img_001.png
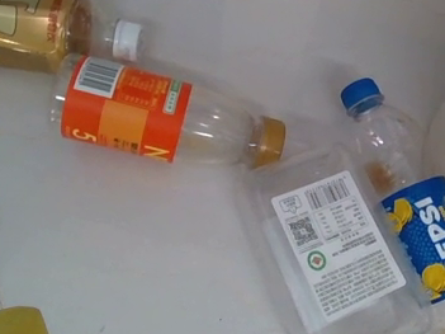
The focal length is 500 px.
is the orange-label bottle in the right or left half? left
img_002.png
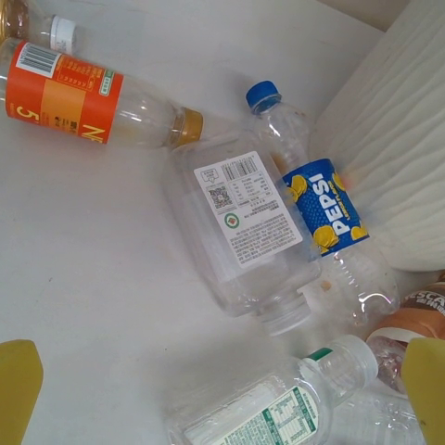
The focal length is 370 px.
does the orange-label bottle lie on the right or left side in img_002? left
